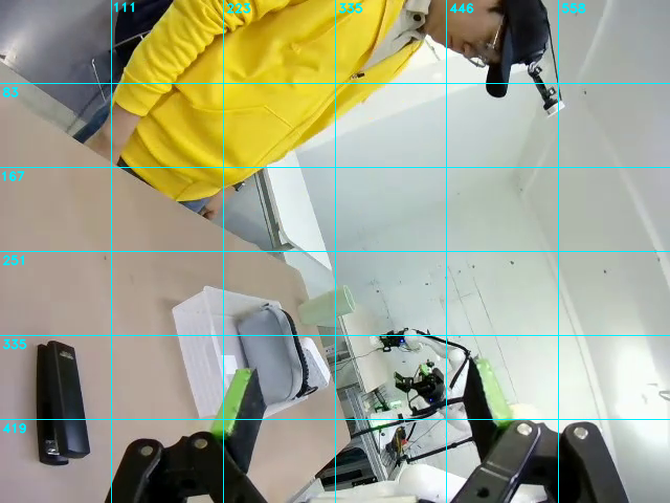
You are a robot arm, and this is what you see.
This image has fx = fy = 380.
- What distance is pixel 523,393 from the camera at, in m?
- Around 2.407 m.
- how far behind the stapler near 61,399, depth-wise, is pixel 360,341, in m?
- Around 1.675 m.
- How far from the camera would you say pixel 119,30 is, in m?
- Around 1.621 m.
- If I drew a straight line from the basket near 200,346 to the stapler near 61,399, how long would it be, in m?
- Around 0.272 m.
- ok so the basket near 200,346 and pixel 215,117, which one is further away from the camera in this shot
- Pixel 215,117.
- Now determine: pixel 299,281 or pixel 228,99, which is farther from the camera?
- Pixel 299,281.
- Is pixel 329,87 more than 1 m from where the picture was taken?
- No.
